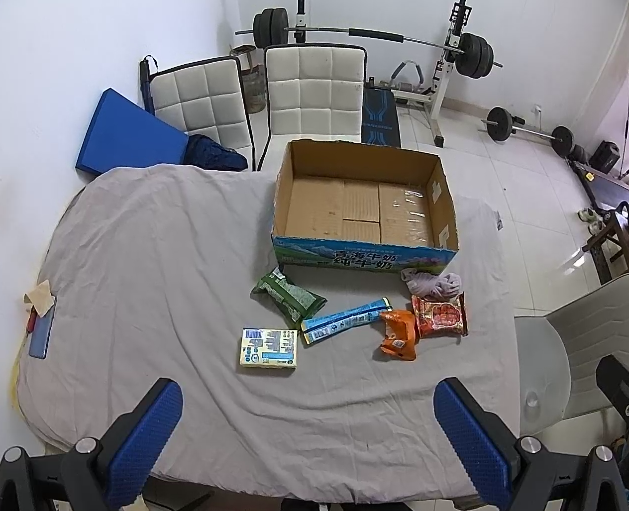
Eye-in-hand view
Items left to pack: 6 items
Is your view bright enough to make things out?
Yes, it's brightly lit.
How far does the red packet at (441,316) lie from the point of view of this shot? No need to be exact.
Approximately 18 inches.
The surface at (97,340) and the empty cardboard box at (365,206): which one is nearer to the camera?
The surface at (97,340).
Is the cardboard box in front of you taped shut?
No, it's open.
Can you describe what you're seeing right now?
I see a cloth-covered surface with an open cardboard box and some small packaged items on it, with chairs and barbells on a tiled floor behind.
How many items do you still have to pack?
6 items
